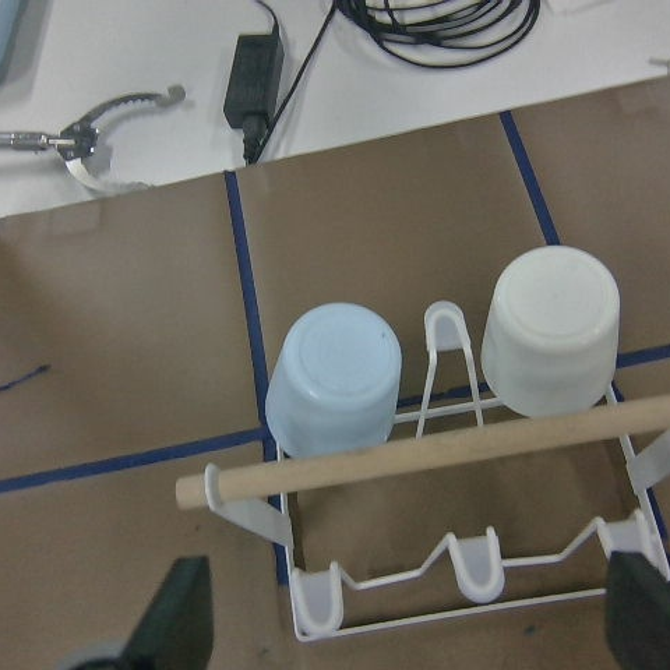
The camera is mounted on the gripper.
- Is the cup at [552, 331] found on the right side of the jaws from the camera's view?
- yes
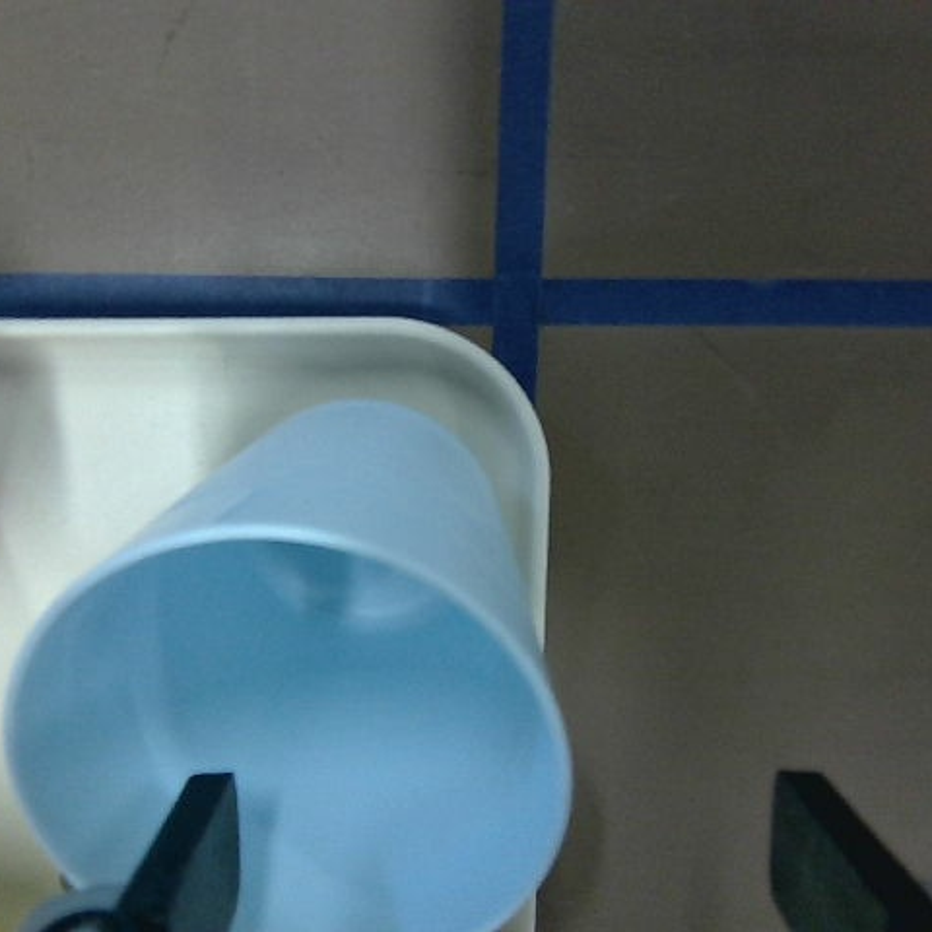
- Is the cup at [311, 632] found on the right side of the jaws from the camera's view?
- no
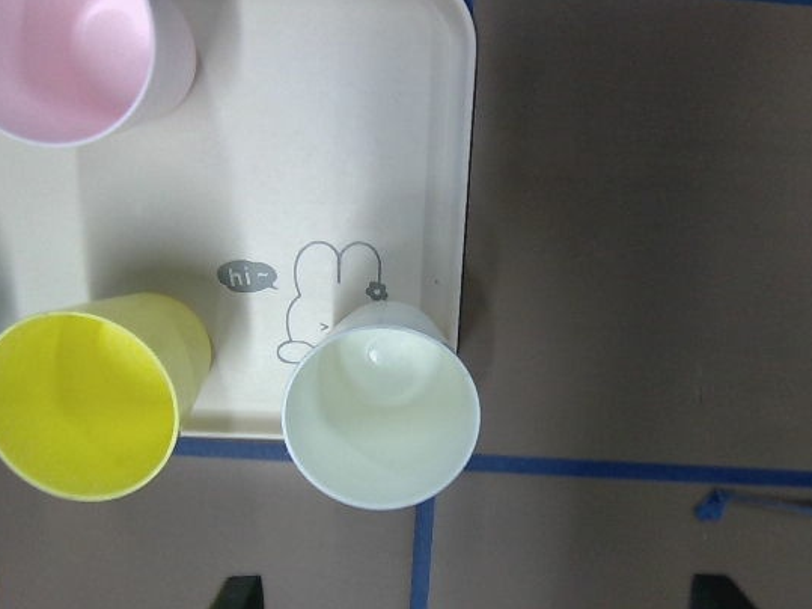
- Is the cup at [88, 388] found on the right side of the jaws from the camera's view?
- no
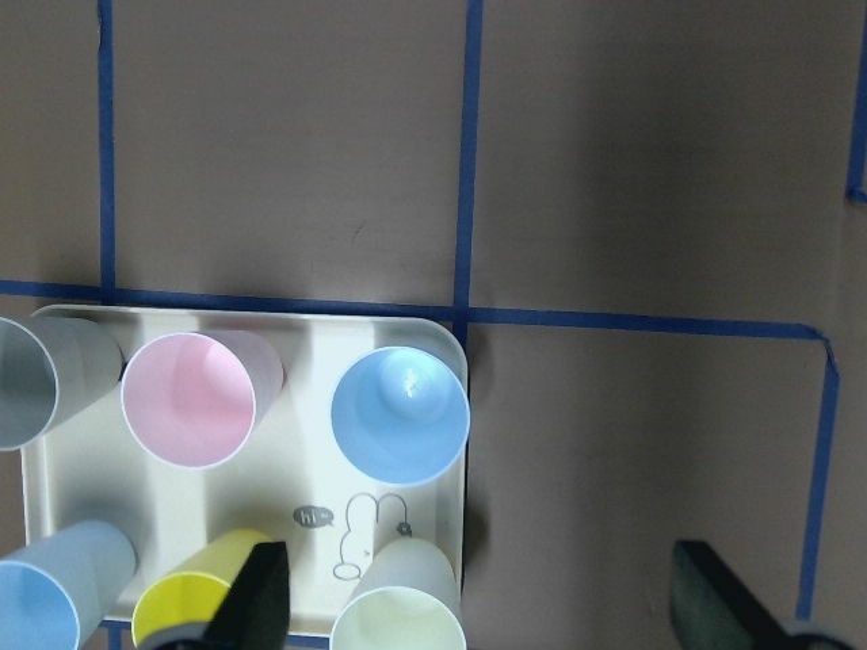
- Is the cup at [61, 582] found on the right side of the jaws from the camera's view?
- no
